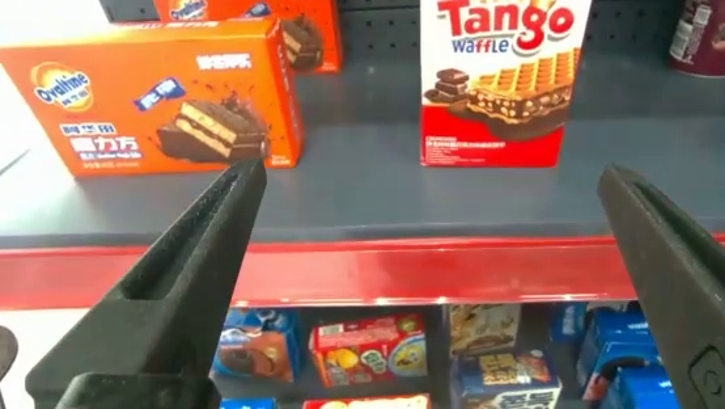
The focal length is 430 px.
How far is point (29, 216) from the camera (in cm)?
28.7
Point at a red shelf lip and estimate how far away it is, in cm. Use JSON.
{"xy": [399, 272], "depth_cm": 26.0}
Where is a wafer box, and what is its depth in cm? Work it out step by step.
Location: (504, 5)
Opposite edges: (422, 62), (579, 62)
Apparent span = 579 − 422 = 157 px
Real span ≈ 9.8 cm
Distance = focal length × real span / apparent span = 430 × 9.8 / 157 = 26.8 cm
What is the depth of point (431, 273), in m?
0.261
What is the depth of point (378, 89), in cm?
42.8
